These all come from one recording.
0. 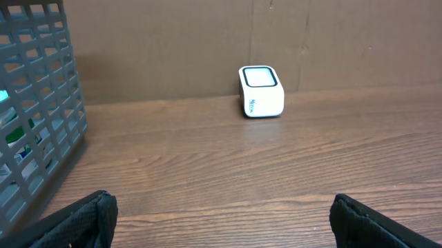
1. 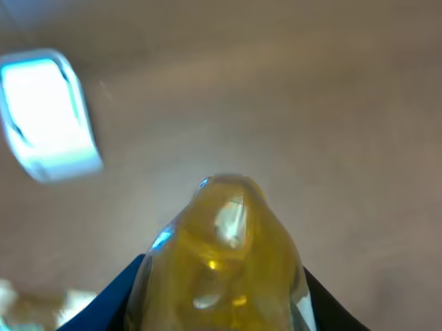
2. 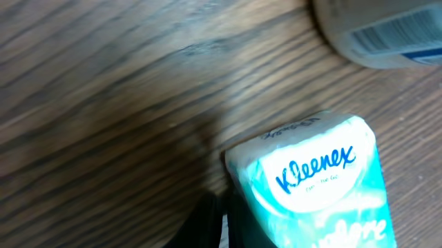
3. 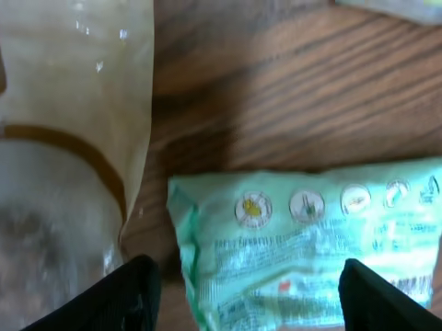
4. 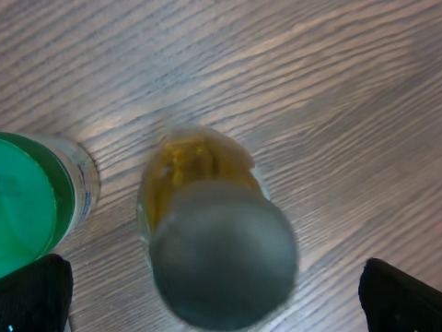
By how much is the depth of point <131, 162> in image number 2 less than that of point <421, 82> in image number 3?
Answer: 29 mm
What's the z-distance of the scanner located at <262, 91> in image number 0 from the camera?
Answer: ~489 mm
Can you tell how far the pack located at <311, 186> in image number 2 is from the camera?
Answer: ~77 mm
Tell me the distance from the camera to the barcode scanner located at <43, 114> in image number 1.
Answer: ~346 mm
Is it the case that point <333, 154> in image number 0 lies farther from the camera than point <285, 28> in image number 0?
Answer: nope
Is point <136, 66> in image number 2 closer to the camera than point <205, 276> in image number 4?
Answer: nope
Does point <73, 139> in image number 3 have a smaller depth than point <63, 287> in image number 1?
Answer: yep
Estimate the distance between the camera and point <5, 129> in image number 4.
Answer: ~195 mm
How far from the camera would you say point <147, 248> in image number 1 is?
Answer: ~384 mm
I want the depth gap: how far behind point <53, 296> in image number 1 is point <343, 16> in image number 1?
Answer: ~203 mm
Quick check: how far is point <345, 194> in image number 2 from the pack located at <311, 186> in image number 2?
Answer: ~14 mm
